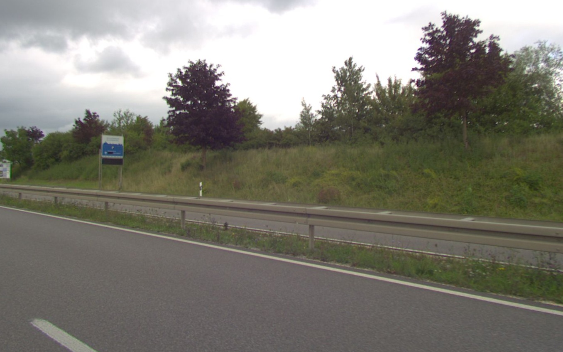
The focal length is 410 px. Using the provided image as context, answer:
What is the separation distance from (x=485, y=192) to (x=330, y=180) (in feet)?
28.7

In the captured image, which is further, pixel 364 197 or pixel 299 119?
pixel 299 119

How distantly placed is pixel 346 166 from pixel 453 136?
6391mm

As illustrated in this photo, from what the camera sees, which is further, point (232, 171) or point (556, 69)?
point (232, 171)

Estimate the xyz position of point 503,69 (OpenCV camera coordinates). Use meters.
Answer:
(10.70, -5.02, 20.12)

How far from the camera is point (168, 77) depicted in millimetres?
33491

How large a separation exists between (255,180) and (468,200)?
14.3 m

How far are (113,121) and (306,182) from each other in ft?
184

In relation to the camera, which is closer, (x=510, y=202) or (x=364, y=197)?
(x=510, y=202)

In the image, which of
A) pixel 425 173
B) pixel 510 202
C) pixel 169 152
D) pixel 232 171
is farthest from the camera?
pixel 169 152

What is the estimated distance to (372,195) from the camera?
2215cm

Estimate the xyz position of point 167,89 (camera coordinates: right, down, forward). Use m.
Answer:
(-9.64, -7.07, 34.40)

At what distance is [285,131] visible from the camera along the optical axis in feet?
124

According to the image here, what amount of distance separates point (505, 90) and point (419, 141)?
232 inches

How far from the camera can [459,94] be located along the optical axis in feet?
71.2

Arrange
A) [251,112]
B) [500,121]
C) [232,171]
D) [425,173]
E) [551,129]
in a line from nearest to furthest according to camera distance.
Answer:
[425,173], [551,129], [500,121], [232,171], [251,112]

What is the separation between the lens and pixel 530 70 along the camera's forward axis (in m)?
25.7

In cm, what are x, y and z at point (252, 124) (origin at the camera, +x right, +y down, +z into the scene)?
(-324, -550, 4504)

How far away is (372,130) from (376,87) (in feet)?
13.2

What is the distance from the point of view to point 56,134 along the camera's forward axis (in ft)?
229

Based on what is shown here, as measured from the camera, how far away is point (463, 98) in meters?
22.2

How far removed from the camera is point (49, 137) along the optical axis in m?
68.1

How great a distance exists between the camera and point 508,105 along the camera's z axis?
89.7 feet
